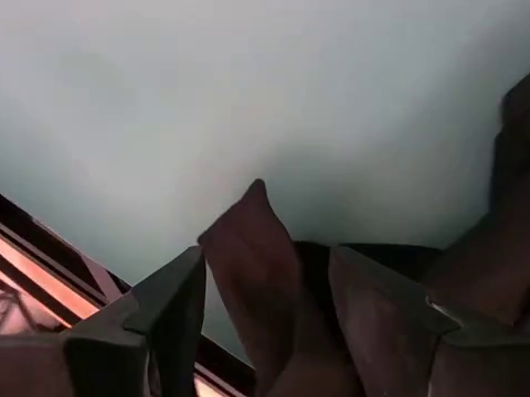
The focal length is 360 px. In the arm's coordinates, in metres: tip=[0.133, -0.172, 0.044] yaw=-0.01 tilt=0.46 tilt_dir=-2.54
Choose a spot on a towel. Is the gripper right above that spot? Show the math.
Towel: at (258, 276)
Spot straight below the gripper: (310, 169)
Gap right in the picture ≈ -0.012 m
Gap up in the picture ≈ -0.041 m
Picture right, in the arm's axes = (cos(yaw), sin(yaw)) = (cos(-0.01), sin(-0.01)) = (1.000, -0.010)
Picture up, in the arm's axes = (-sin(yaw), cos(yaw)) = (0.010, 1.000)
Move = gap right × picture right + gap up × picture up = -0.012 × (1.000, -0.010) + (-0.041) × (0.010, 1.000) = (-0.012, -0.041) m
Target = tip + move = (0.133, -0.172) + (-0.012, -0.041) = (0.121, -0.213) m
Distance to move = √((-0.012)² + (-0.041)²) = 0.043 m
Lined up (within 0.02 m)? 0.043 ≥ 0.02, so no
